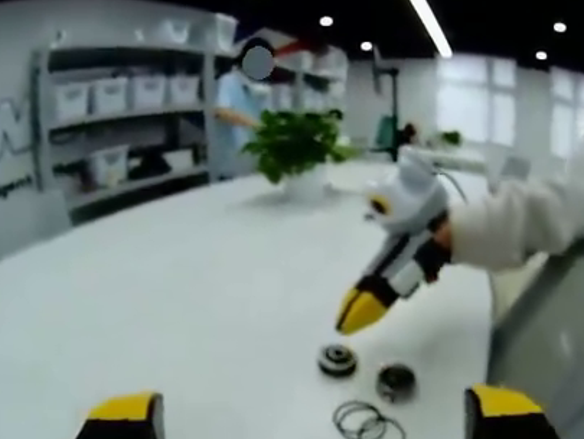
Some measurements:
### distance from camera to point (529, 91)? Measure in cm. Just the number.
365.3

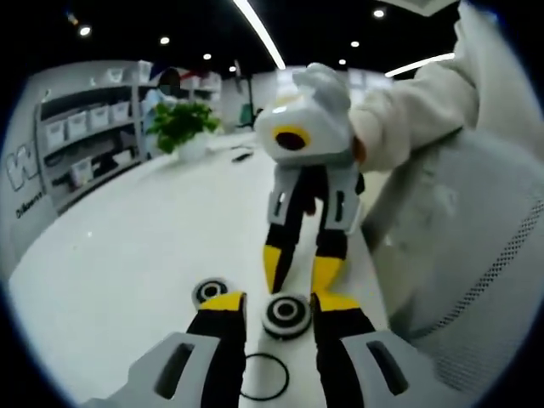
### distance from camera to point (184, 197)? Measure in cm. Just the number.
39.1

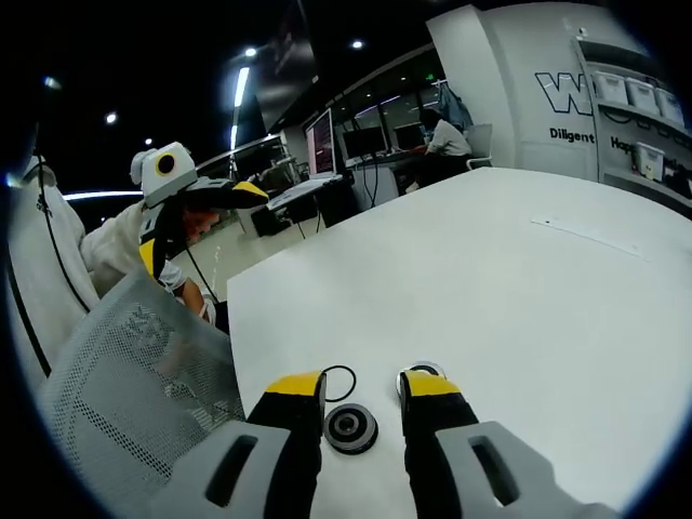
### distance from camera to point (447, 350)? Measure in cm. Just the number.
20.1

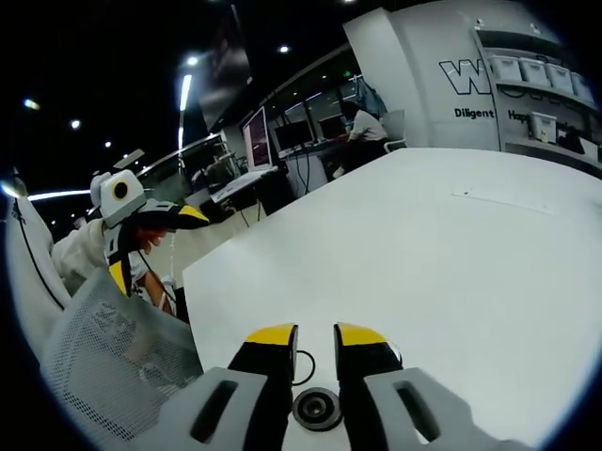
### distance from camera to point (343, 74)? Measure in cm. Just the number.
278.0

